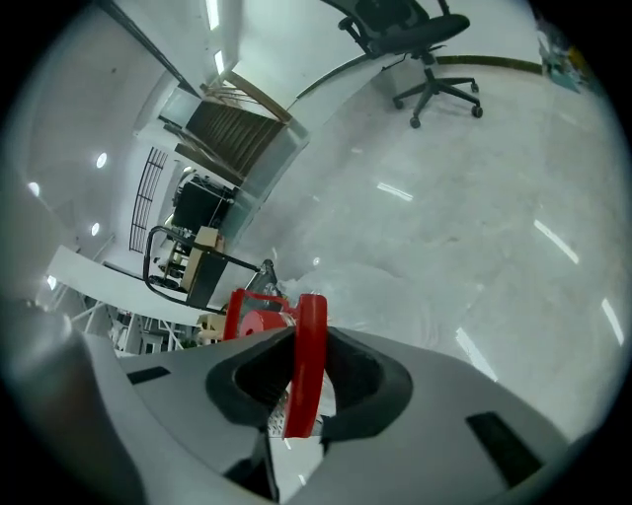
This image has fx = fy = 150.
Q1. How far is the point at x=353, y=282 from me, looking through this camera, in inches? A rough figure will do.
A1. Roughly 26 inches.

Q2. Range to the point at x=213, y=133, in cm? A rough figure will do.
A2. Roughly 267 centimetres.

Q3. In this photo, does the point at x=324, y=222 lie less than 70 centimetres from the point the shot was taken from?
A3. No.

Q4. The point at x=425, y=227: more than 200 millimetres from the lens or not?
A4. Yes.

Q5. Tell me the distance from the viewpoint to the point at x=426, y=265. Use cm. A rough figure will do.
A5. Roughly 48 centimetres.

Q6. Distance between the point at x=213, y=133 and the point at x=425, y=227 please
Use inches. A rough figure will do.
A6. Roughly 182 inches.

